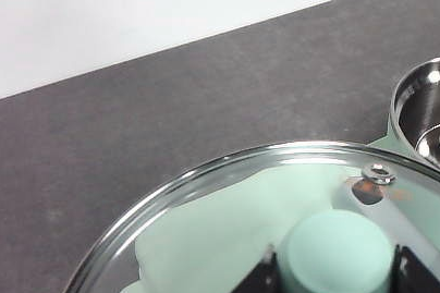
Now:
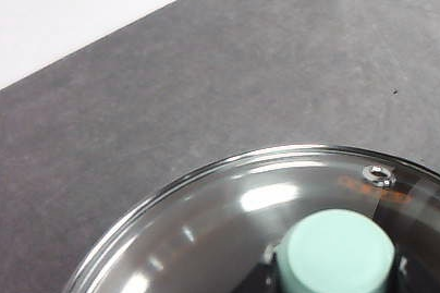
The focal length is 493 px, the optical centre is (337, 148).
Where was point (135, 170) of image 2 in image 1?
[372, 72]
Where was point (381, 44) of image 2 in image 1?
out of view
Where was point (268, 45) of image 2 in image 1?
out of view
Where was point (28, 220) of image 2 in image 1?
[312, 82]
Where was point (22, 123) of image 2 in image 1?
[309, 31]
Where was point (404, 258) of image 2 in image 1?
on the gripper
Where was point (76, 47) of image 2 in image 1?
out of view
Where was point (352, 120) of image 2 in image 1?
out of view
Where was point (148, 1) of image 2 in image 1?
out of view
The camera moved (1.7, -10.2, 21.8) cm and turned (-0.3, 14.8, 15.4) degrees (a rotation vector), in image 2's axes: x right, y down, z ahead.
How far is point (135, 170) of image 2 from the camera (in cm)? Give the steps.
Same point in image 1: (372, 72)
Lens distortion: small
With the camera's turn undone = (372, 72) rotated by (0.3, -14.8, -15.4) degrees = (223, 78)
Parallax in y = 78 - 170 = -92 px
Pixels from centre = 78 - 148 = -70 px
Depth = (focal length * move down - pixels from centre * move ahead) / parallax = (493 * (-10.2) - (-70) * 21.8) / (-92) = (-5028.6 - (-1526)) / (-92) = -3502.6 / (-92) = 38.1 cm
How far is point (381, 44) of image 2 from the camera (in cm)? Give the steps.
Same point in image 1: out of view, so can't triangulate
Estimated depth: about 52.4 cm
